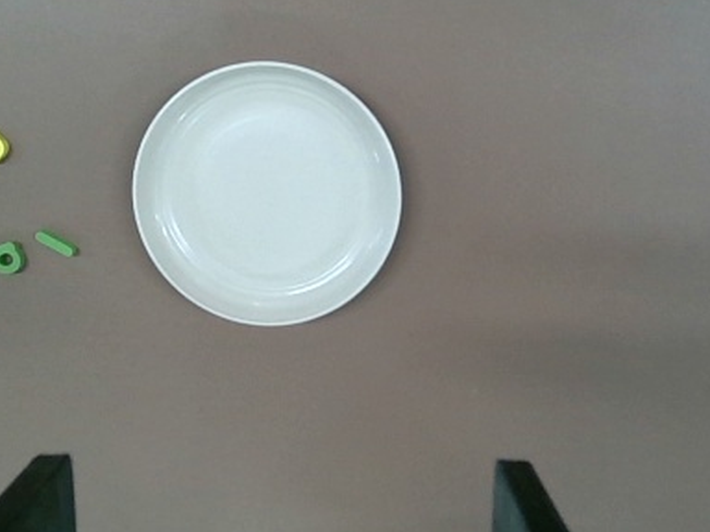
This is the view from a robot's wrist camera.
The real-world distance between the spot at pixel (110, 145) and the spot at pixel (65, 239) is approximately 8.5 cm.
The spot at pixel (361, 113) sits 50.7 cm from the camera.
Looking through the camera, the spot at pixel (283, 409) is about 59.9 cm away.
